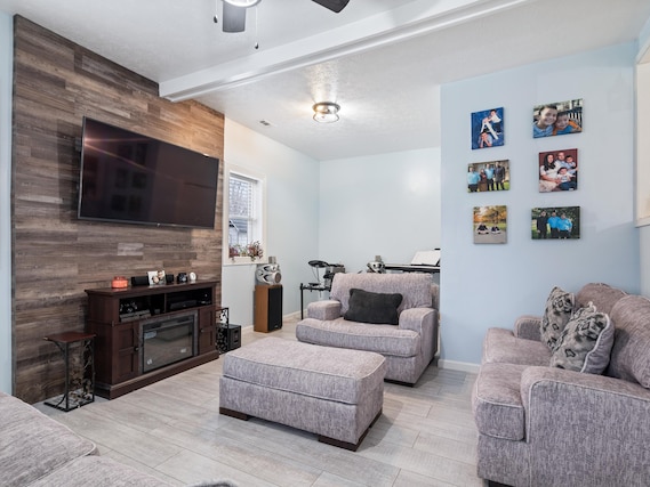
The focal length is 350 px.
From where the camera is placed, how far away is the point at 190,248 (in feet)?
13.4

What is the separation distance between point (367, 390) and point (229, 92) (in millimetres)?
3285

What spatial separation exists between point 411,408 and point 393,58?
2.89 m

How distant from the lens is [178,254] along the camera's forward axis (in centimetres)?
392

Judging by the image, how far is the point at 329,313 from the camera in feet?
12.1

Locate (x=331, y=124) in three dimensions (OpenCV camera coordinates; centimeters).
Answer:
(9, -162, 482)

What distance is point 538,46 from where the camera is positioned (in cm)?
286

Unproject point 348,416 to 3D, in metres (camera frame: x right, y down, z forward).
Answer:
(0.14, 1.01, 2.05)

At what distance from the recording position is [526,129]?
319 centimetres

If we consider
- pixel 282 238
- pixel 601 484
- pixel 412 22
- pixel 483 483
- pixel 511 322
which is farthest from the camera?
pixel 282 238

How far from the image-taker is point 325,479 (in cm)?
181

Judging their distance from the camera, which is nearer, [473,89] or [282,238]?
[473,89]

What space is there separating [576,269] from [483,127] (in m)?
1.52

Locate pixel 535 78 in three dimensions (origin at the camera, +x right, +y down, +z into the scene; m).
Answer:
(1.89, -1.49, 3.15)

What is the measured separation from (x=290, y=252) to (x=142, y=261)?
8.94 feet

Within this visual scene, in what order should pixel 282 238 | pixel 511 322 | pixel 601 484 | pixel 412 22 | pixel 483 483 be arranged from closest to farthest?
1. pixel 601 484
2. pixel 483 483
3. pixel 412 22
4. pixel 511 322
5. pixel 282 238

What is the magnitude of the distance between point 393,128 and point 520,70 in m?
1.90

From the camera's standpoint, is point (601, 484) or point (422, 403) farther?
point (422, 403)

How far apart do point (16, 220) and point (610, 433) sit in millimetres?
3714

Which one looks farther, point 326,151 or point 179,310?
point 326,151

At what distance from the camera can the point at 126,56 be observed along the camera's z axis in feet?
10.3

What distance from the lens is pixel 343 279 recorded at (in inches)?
159

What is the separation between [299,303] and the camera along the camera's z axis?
20.3 ft
